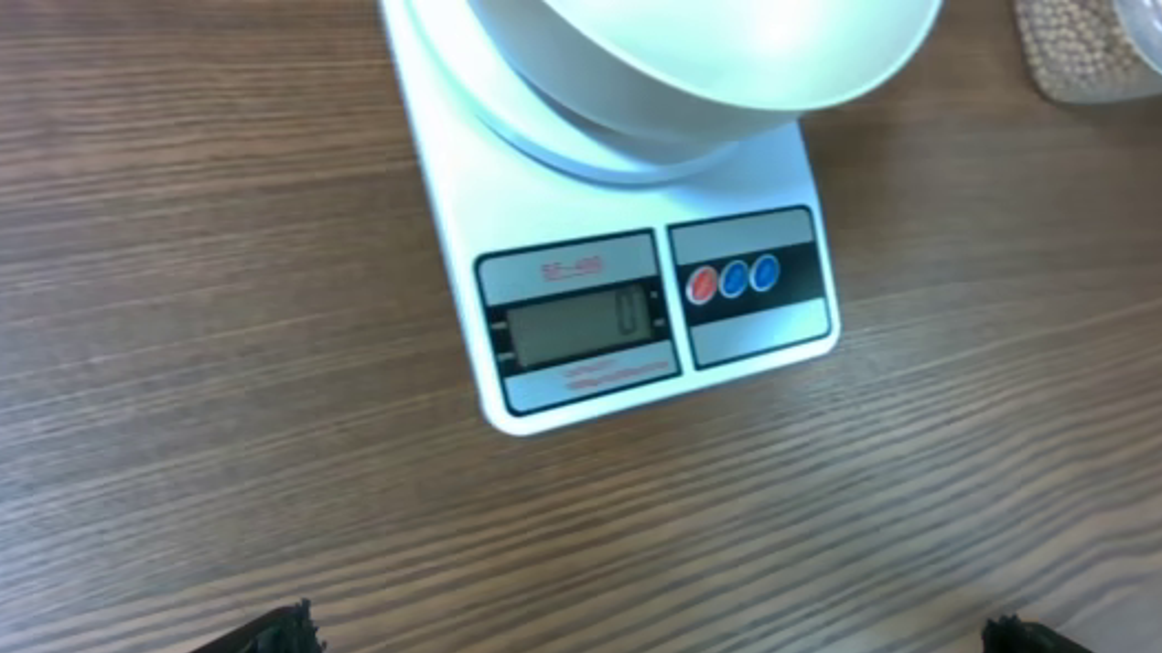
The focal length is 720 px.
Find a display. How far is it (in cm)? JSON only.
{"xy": [576, 327], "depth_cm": 24.9}
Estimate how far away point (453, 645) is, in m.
0.240
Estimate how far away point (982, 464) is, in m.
0.346
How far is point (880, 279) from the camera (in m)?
0.331
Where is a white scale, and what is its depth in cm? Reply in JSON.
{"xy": [636, 254], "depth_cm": 25.9}
